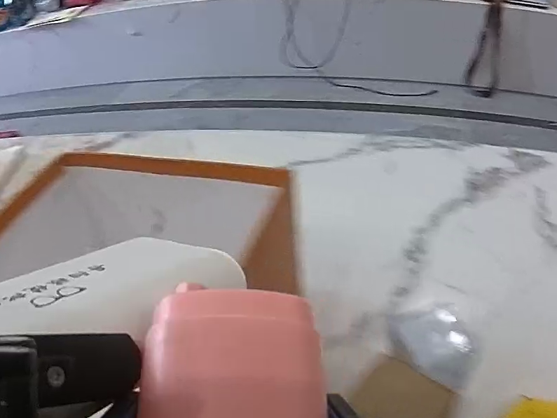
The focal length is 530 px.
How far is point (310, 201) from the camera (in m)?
0.518
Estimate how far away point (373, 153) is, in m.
0.568
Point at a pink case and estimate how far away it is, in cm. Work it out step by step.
Pixel: (232, 414)
Edges: (138, 409), (326, 412)
Span in the image = √((326 − 138)² + (412 − 409)²) = 188 px
Real span ≈ 4.2 cm
Depth = focal length × real span ÷ span in the image = 530 × 4.2 ÷ 188 = 11.8 cm
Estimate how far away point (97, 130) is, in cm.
163.9
